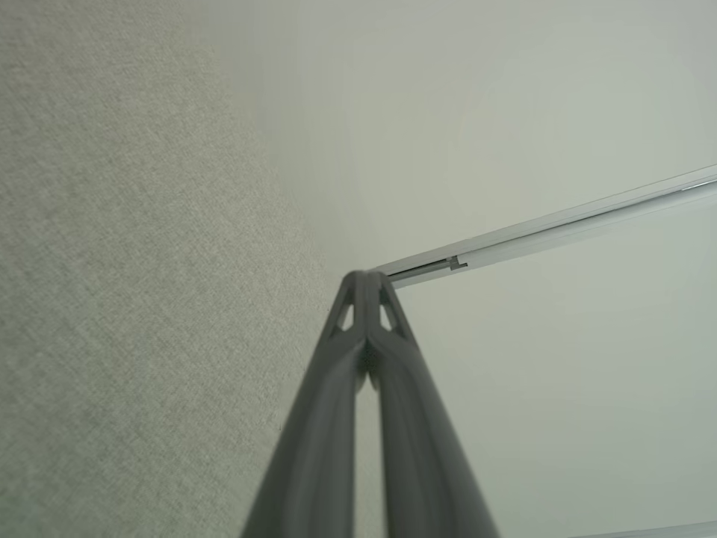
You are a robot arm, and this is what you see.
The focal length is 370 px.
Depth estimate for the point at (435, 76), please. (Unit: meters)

Approximately 0.533m

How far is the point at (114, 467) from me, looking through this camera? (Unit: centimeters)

Approximately 15.1cm

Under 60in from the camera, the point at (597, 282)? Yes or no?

Yes

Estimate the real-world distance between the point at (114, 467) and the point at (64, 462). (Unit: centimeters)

Approximately 2.0cm

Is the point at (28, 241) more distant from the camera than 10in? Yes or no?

No

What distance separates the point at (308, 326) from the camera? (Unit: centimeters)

Approximately 32.0cm

